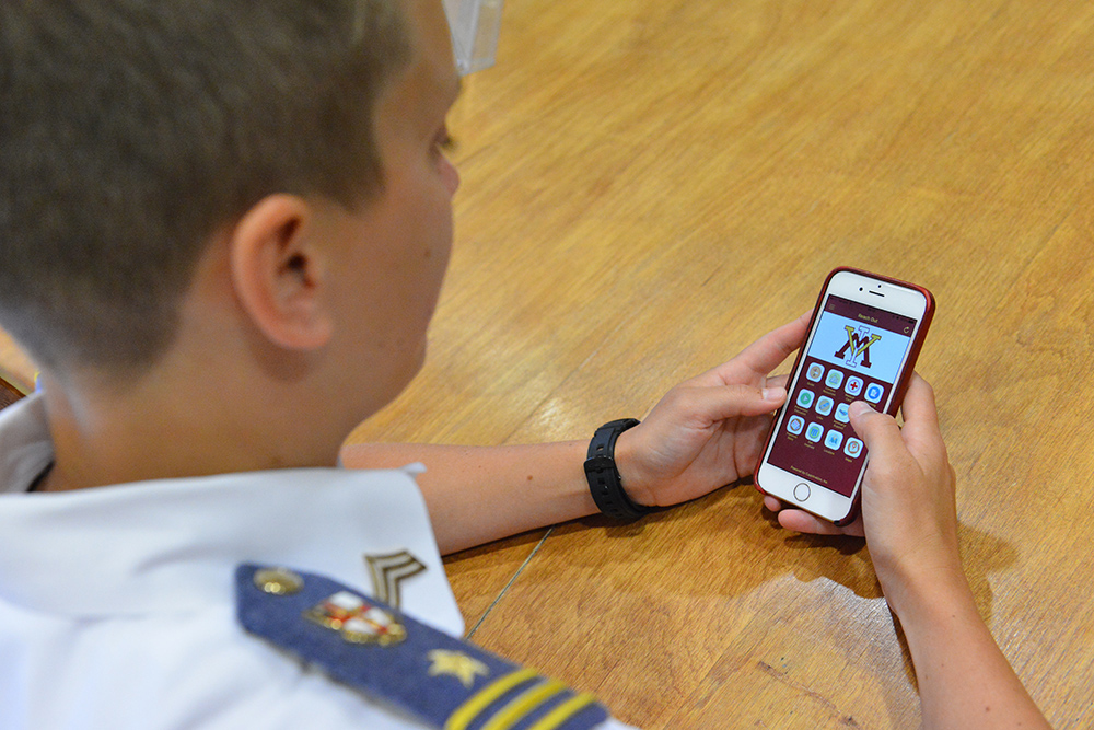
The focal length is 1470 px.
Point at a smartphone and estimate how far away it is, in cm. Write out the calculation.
Position in the image: (839, 378)
Edge pixels: (795, 505), (887, 277)
Apparent span = sqrt((887 - 795)**2 + (505 - 277)**2) = 246 px
True span ~ 13.7 cm
Depth = focal length * true span / apparent span = 1470 * 13.7 / 246 = 81.9 cm
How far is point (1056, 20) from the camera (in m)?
1.092
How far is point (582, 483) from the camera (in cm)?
83.9
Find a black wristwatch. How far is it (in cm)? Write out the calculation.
Position in the image: (609, 473)
Edge pixels: (604, 424), (617, 519)
Apparent span = sqrt((617 - 604)**2 + (519 - 424)**2) = 96 px
True span ~ 5.4 cm
Depth = focal length * true span / apparent span = 1470 * 5.4 / 96 = 82.7 cm
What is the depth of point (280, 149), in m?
0.596
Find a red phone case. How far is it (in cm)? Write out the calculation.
Position in the image: (899, 382)
Edge pixels: (834, 522), (899, 279)
Apparent span = sqrt((899 - 834)**2 + (522 - 279)**2) = 252 px
True span ~ 13.8 cm
Depth = focal length * true span / apparent span = 1470 * 13.8 / 252 = 80.5 cm
